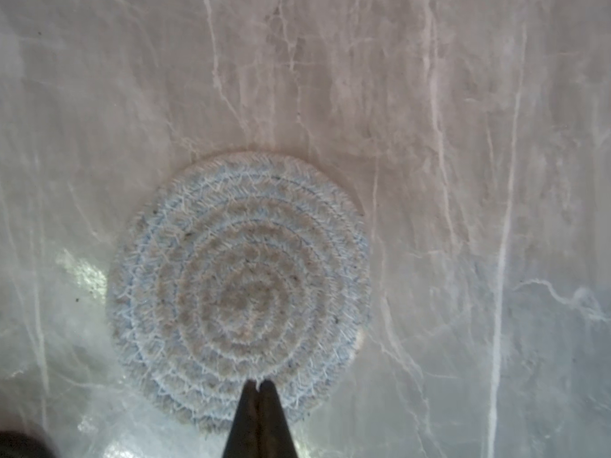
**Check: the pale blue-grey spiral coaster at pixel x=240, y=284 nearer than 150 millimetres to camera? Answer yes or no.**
Yes

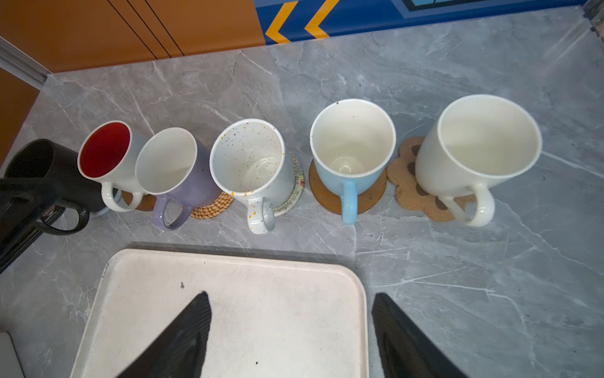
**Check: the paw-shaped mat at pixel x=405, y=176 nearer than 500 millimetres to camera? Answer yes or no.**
Yes

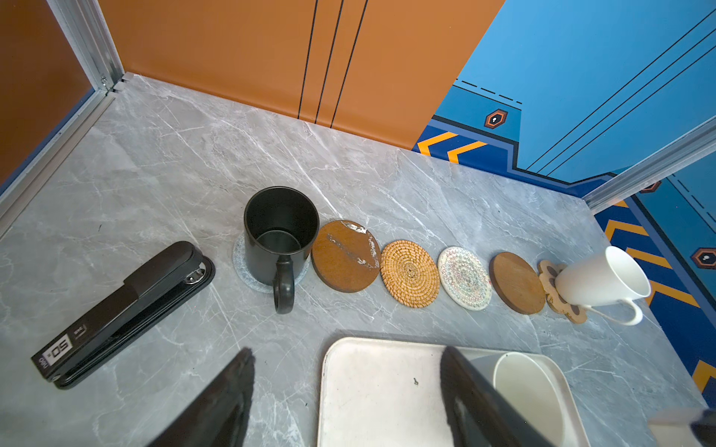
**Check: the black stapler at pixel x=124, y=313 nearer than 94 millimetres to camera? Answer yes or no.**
No

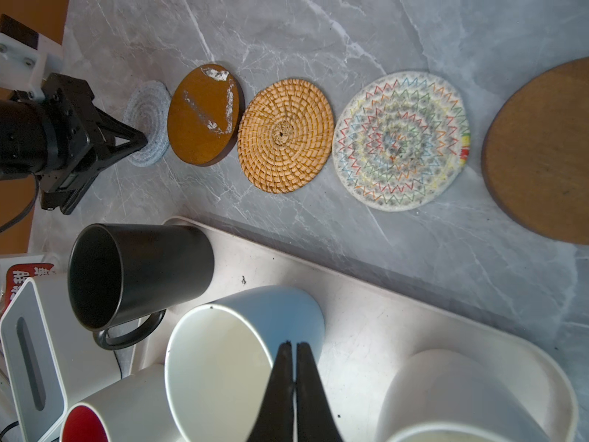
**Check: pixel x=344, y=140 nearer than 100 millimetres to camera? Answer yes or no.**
No

